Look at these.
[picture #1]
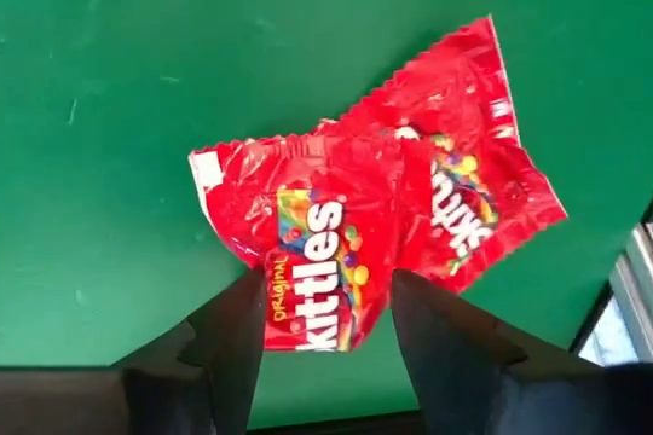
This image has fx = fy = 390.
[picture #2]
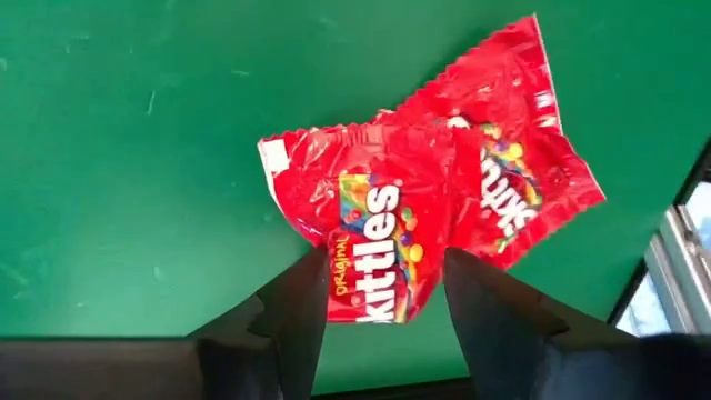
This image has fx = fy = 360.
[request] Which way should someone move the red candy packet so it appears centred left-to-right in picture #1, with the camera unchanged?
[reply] left
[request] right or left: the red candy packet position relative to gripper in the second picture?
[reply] right
